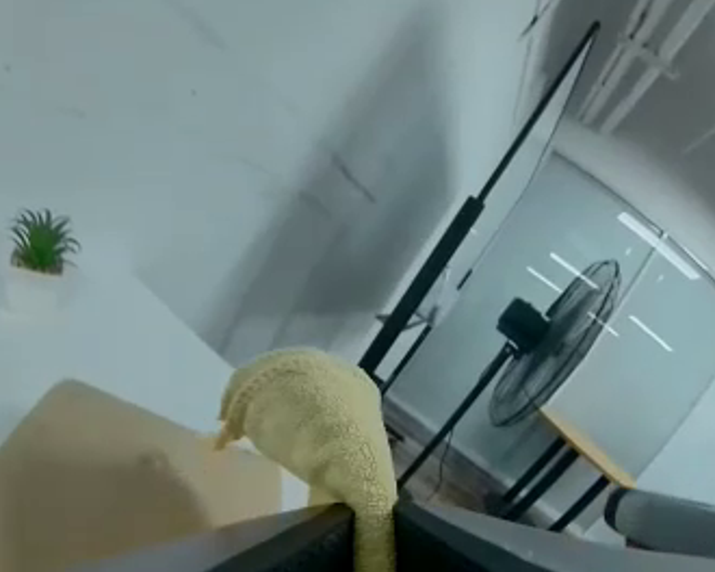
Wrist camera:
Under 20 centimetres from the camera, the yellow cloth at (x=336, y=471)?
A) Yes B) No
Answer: A
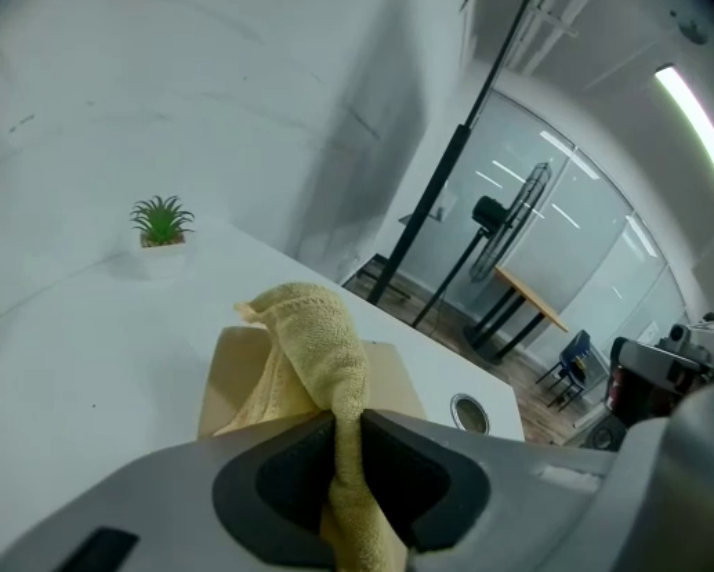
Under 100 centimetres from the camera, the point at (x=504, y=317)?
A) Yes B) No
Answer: B
